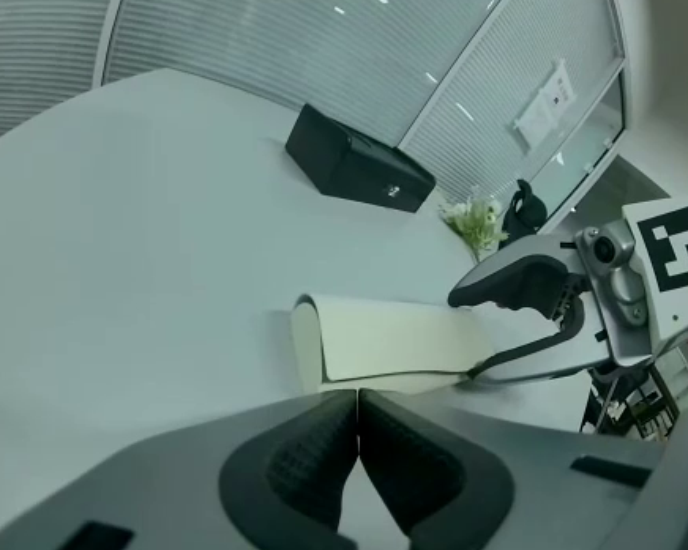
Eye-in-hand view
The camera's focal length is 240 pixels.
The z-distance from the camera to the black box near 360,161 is 293mm.
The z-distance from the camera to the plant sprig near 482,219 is 538mm.
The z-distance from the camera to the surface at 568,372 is 111mm.
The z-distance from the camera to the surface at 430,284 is 279mm.
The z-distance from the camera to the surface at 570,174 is 1526mm.
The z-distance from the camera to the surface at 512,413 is 183mm.
